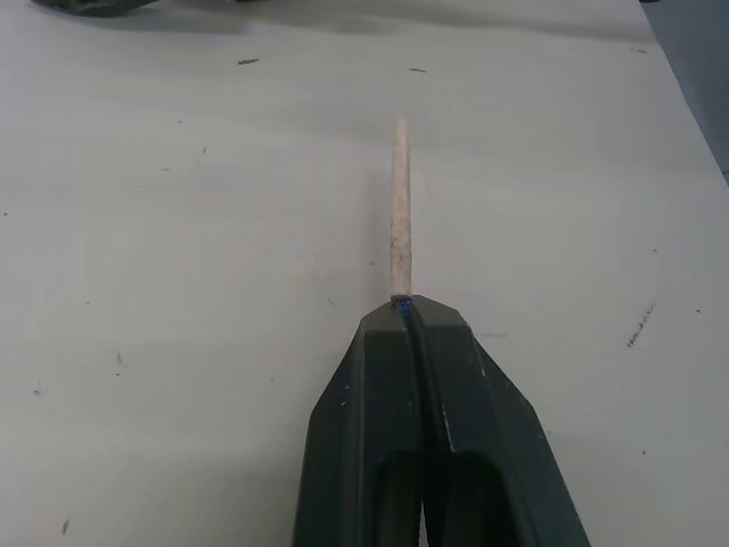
Seen from the camera, the spot at pixel (x=263, y=293) lies at a depth of 4.7 inches.
The spot at pixel (x=314, y=451) has a depth from the camera of 2.4 inches.
The Euclidean distance from the spot at pixel (x=431, y=78) to the spot at pixel (x=240, y=438) measures 5.7 inches.
Going straight from the spot at pixel (x=263, y=293) to the spot at pixel (x=285, y=392) covers 1.1 inches.
